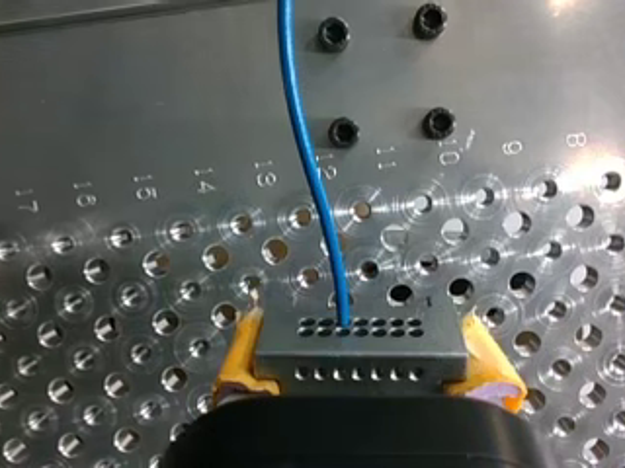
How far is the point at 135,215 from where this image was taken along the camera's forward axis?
0.656 ft

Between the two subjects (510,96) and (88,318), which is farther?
(88,318)

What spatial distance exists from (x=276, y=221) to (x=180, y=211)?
1.25 inches

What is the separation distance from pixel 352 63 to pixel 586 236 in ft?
0.309

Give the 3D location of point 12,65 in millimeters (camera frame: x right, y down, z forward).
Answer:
(-96, -54, 198)

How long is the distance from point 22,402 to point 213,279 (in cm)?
8.1

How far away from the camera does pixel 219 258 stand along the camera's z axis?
0.653 feet

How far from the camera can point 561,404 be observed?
0.194 meters

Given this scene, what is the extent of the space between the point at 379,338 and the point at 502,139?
0.331ft

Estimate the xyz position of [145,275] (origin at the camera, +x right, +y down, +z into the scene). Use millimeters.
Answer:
(-56, 14, 202)

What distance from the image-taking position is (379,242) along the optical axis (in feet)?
0.634

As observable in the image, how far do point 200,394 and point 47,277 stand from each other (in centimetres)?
6.5

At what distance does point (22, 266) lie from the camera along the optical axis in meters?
0.205

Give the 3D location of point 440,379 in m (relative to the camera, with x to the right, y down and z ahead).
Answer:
(0.024, 0.028, 0.110)

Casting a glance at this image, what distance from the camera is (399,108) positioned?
0.616 ft

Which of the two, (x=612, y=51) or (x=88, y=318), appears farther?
(x=88, y=318)

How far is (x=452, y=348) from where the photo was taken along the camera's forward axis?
110 millimetres

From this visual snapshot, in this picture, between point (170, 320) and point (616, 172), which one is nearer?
point (616, 172)

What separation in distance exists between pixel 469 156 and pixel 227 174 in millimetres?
79

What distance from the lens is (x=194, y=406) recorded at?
0.675 ft

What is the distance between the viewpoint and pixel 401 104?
0.615 feet
